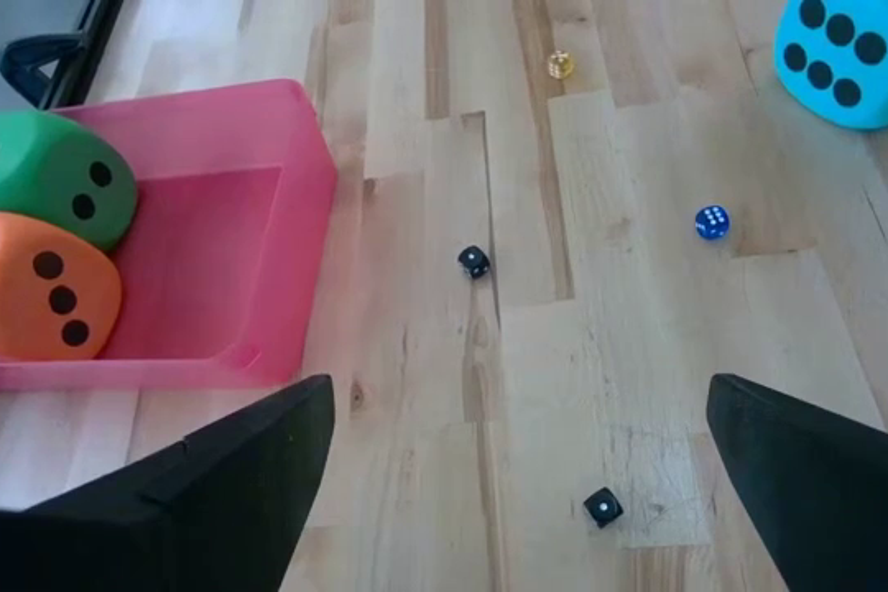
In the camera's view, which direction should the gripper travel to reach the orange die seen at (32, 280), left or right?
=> left
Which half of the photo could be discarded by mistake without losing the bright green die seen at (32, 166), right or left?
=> right
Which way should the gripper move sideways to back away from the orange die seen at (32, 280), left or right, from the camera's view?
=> right
